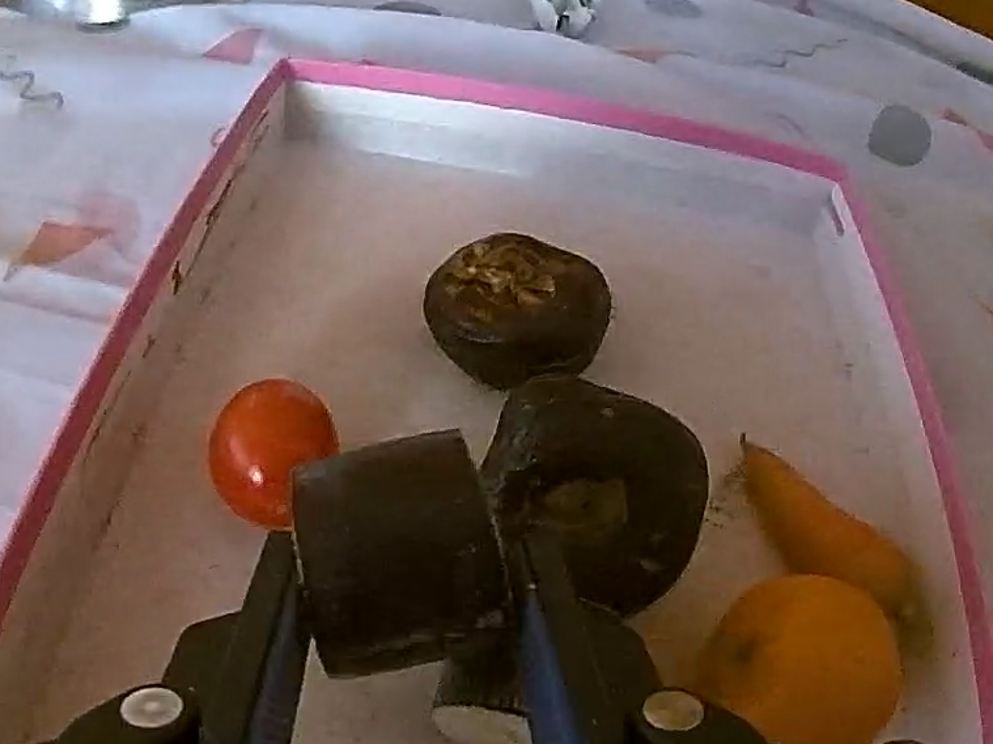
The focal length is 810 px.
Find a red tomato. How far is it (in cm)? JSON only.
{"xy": [266, 449], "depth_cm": 14.9}
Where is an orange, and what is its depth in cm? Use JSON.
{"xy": [802, 662], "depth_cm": 11.5}
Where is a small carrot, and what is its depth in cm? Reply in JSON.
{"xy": [826, 527], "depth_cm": 15.5}
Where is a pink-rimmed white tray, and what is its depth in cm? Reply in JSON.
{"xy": [100, 374], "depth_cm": 15.5}
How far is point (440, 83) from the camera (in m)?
0.240
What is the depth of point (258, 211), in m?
0.229
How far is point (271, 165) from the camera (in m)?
0.240
